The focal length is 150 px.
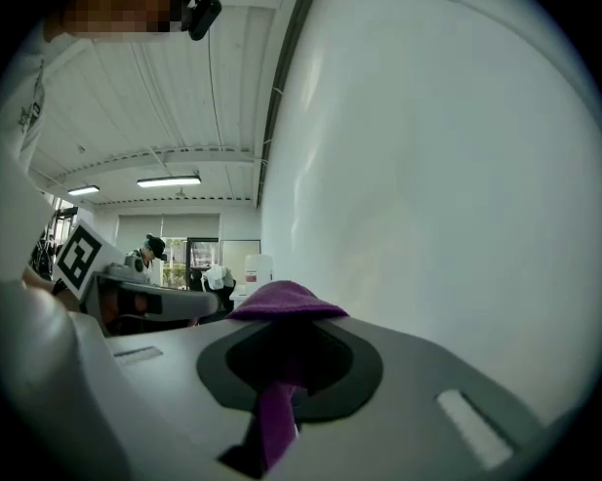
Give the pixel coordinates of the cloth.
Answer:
[280, 299]

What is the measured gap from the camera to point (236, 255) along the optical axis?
3.349 m

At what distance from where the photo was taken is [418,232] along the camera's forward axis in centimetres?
15.5

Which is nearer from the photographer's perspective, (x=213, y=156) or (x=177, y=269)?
(x=213, y=156)

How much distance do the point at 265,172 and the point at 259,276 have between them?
189.4 cm

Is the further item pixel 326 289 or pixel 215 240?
pixel 215 240

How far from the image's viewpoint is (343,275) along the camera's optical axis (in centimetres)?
31.0

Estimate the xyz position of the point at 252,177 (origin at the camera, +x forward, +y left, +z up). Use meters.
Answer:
(2.696, 0.963, 1.250)

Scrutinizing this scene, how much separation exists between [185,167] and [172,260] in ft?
8.959

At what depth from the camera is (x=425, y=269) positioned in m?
0.144

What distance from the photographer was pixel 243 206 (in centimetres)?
376.1

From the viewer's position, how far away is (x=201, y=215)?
3.611 m

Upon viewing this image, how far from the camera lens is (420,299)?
0.148m

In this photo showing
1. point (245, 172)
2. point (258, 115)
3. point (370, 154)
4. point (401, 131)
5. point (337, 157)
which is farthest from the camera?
point (245, 172)

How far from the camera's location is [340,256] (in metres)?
0.323

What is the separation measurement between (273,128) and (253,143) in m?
0.449

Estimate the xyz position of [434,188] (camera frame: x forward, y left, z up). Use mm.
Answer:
(129, -153, 58)

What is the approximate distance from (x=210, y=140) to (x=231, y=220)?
2.272m
